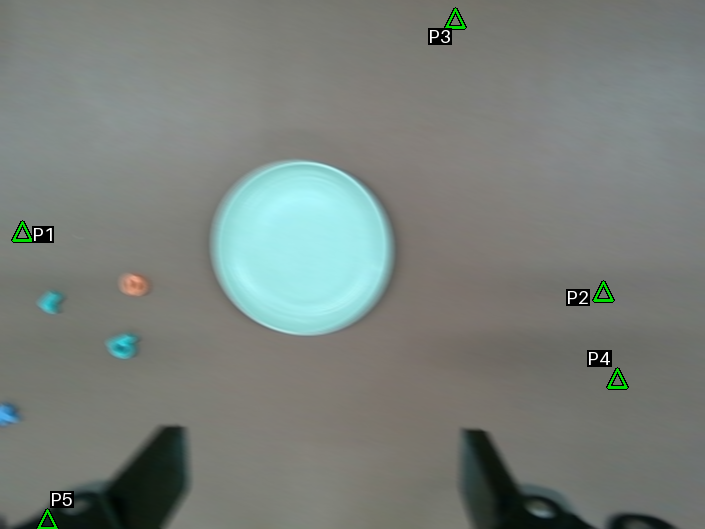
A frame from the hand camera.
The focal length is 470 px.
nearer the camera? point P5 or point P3 Point P5.
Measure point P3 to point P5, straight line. 54.4 cm.
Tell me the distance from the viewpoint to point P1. 56.1 cm.
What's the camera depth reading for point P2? 55.2 cm.
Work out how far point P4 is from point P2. 11.4 cm.
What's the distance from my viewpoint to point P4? 57.0 cm.
